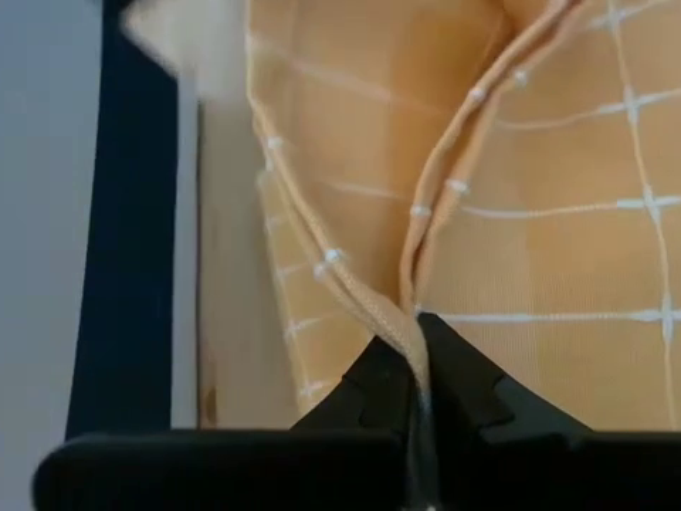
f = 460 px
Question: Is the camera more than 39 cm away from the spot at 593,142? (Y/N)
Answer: N.

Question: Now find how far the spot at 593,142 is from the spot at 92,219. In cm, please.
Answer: Approx. 24.8 cm.

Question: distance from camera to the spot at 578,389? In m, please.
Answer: Approx. 0.170 m.

